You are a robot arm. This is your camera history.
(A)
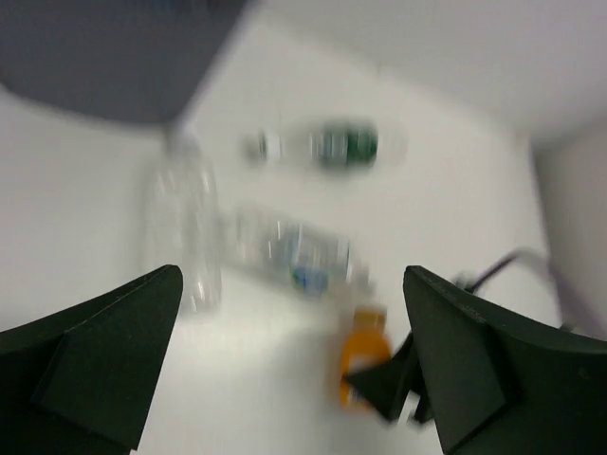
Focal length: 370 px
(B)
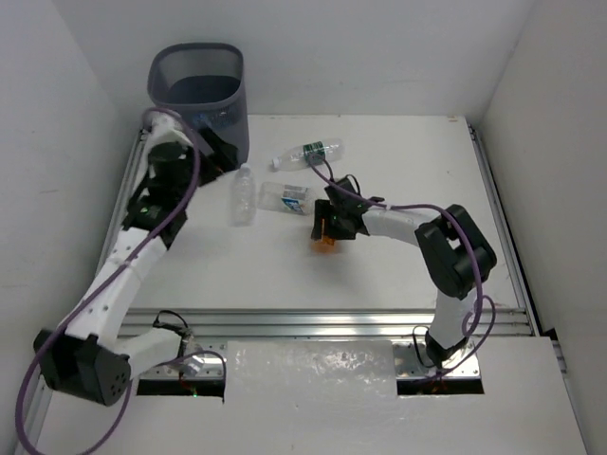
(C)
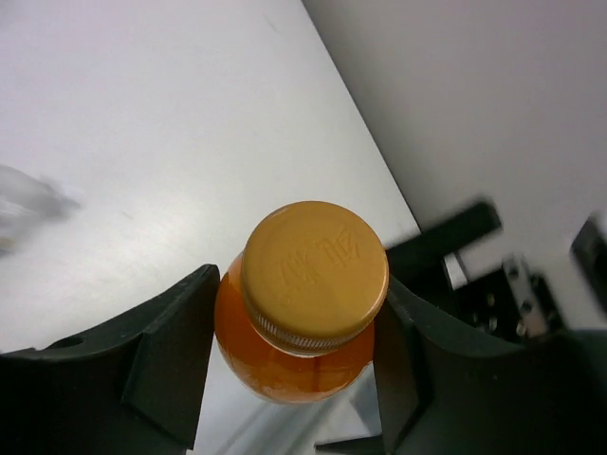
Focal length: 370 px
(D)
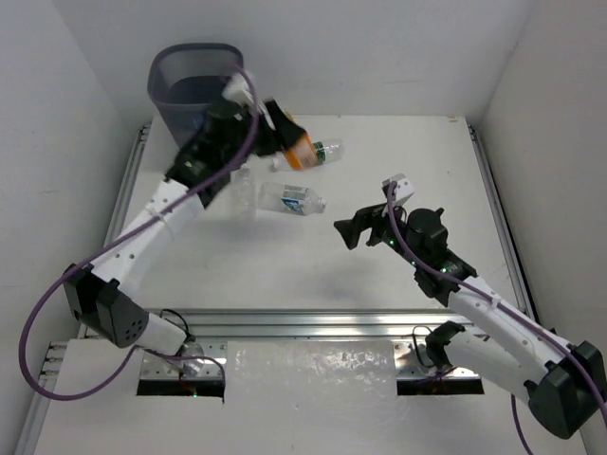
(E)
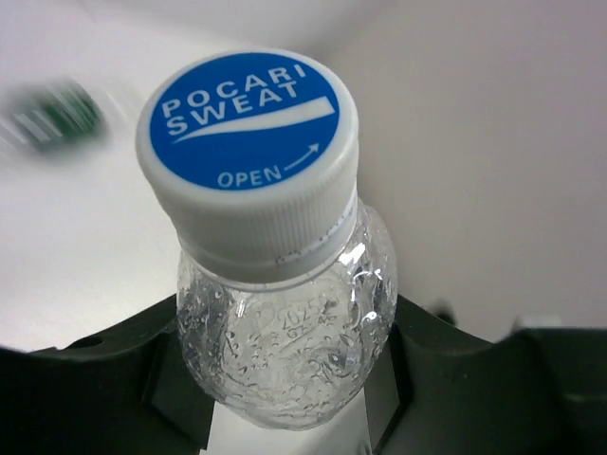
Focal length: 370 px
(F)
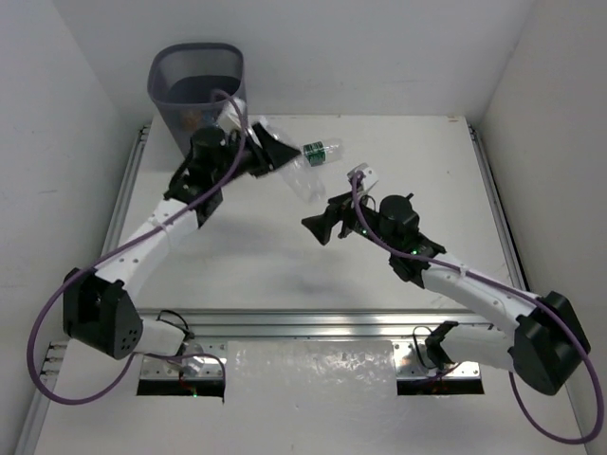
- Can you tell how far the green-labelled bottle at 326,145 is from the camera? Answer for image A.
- about 52.4 centimeters
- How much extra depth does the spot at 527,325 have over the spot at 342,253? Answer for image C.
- about 10.4 centimeters
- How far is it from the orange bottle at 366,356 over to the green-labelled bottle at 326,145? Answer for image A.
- about 28.5 centimeters
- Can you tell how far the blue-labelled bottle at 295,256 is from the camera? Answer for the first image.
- about 48.7 centimeters
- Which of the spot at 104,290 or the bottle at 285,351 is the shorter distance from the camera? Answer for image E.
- the bottle at 285,351
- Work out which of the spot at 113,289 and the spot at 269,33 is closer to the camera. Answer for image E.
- the spot at 113,289
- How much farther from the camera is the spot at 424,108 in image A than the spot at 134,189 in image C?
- 31.9 centimeters
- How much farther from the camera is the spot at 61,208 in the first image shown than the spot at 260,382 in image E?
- 28.7 centimeters
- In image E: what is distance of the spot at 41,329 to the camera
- about 34.3 centimeters
